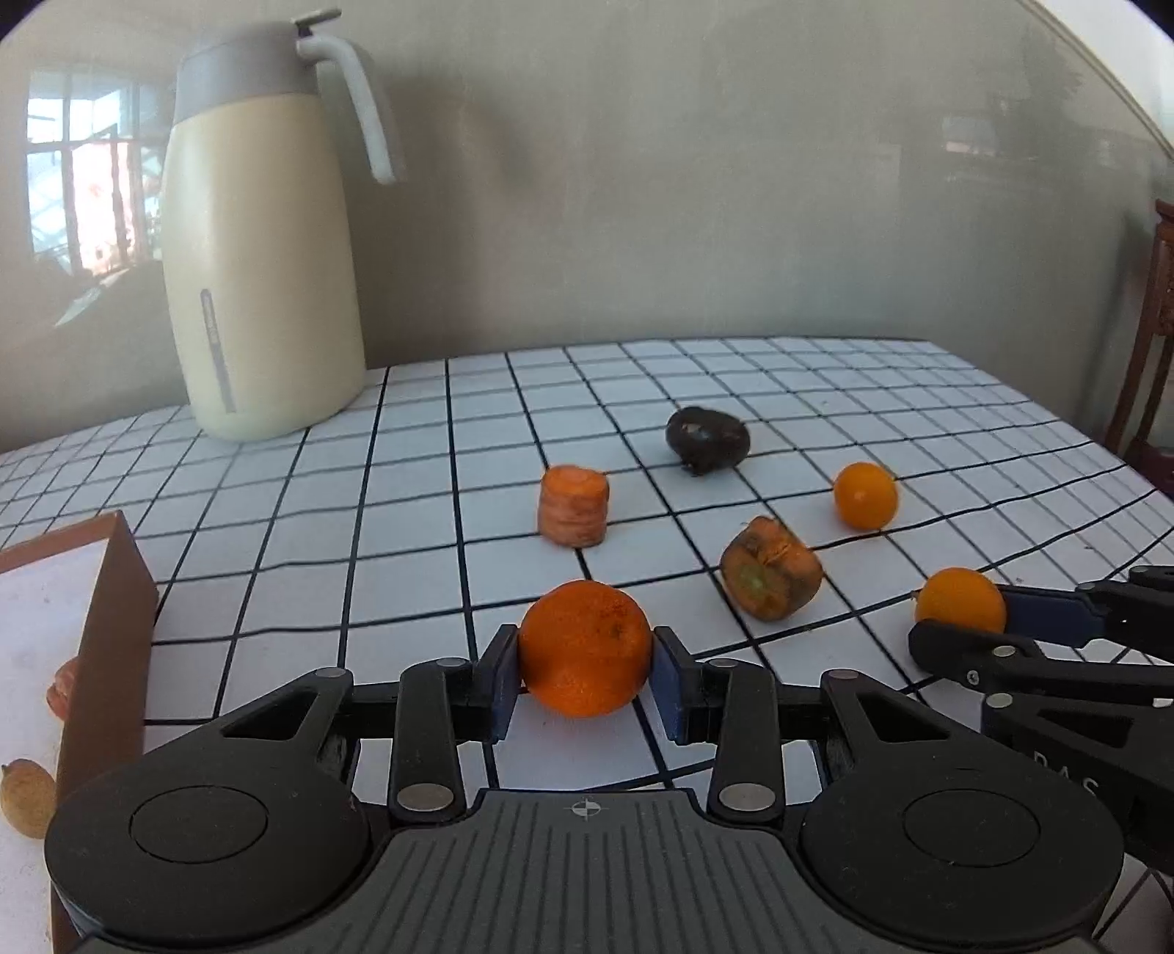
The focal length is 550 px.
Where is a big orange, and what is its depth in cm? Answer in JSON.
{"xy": [585, 648], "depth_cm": 12.9}
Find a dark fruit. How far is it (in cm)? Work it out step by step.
Position in the image: (708, 439)
Edge pixels: (669, 447), (747, 427)
Span in pixels = √((747 − 669)² + (447 − 427)²) = 81 px
Physical span ≈ 4.0 cm
Depth = focal length × physical span ÷ span in pixels = 550 × 4.0 ÷ 81 = 27.2 cm
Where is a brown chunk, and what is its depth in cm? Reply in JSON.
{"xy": [768, 577], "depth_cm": 17.8}
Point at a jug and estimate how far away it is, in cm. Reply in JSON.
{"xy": [260, 243], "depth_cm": 24.9}
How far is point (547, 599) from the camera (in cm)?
14.1
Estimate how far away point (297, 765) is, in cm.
6.2
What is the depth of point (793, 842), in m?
0.054
